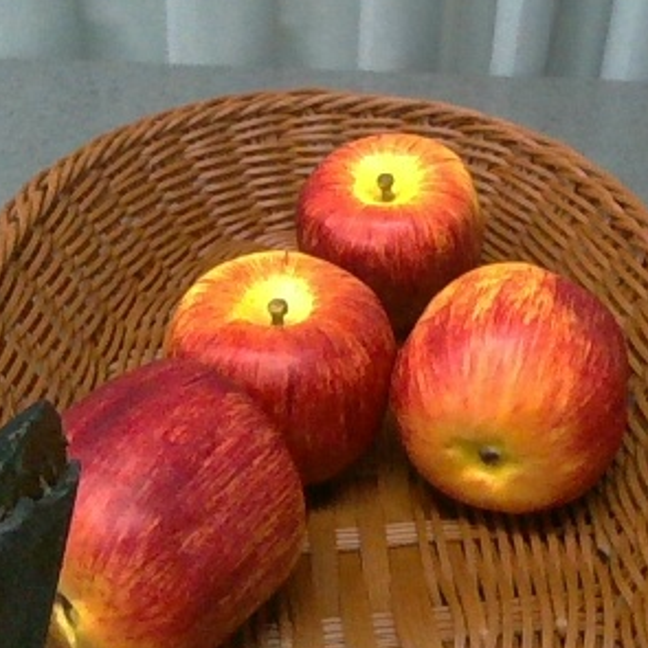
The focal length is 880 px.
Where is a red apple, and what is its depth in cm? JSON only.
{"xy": [282, 321], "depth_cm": 25.5}
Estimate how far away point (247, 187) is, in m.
0.404
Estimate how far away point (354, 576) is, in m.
0.248
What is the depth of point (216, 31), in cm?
63.3
